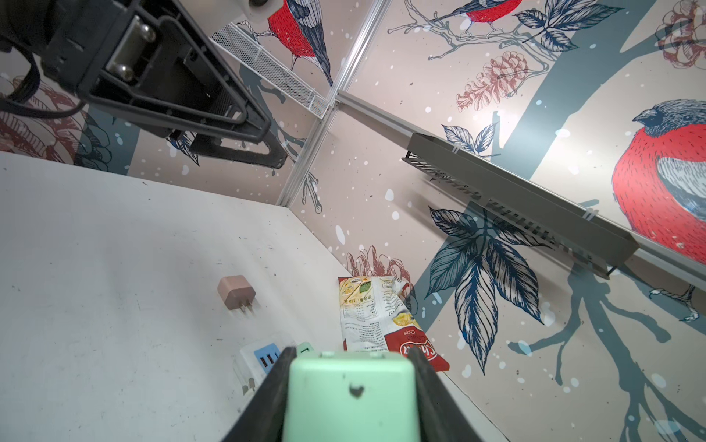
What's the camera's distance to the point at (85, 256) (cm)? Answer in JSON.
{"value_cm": 32.8}
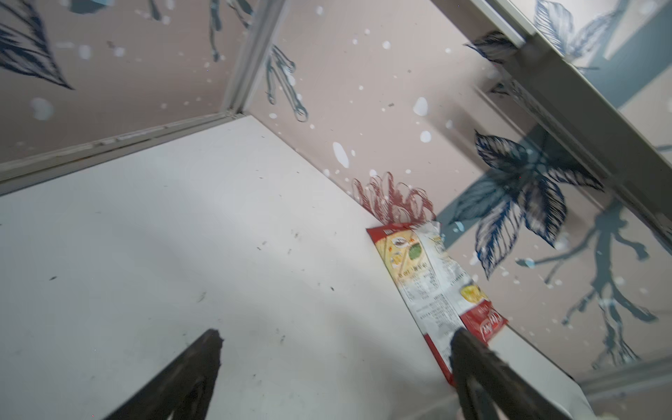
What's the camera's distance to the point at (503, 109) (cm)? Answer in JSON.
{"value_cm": 47.3}
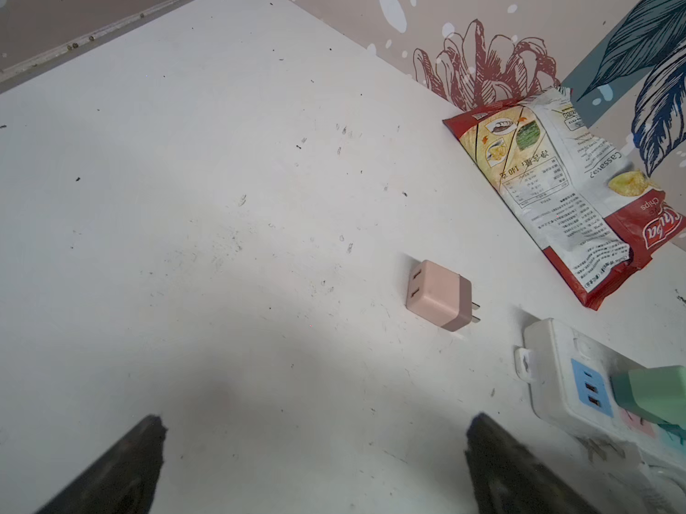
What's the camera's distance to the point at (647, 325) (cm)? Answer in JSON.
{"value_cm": 42.1}
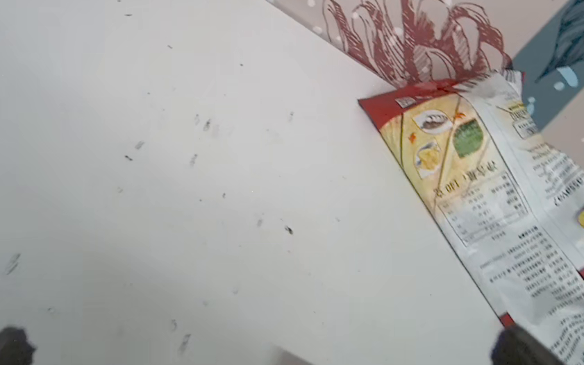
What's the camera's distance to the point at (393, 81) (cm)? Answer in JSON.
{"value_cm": 59.5}
